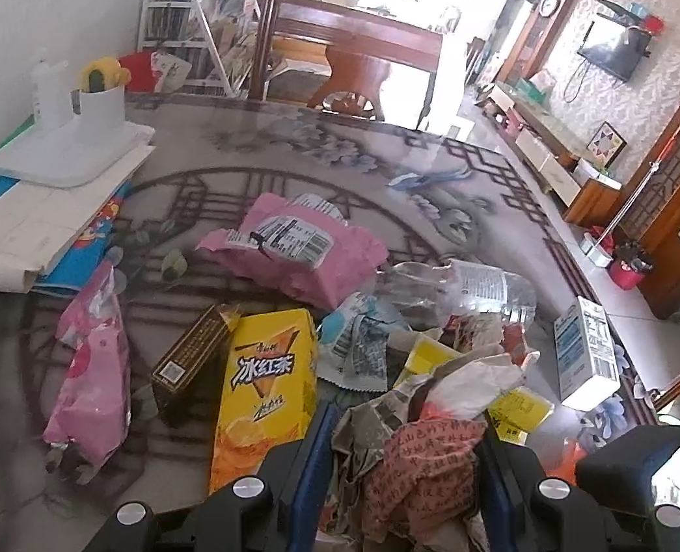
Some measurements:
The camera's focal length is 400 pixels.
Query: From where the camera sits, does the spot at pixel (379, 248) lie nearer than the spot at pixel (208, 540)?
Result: No
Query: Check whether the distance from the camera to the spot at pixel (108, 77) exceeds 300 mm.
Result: Yes
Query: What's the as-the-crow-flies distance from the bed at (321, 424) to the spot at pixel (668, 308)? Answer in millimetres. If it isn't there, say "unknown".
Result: unknown
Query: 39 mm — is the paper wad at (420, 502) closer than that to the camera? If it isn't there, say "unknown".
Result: No
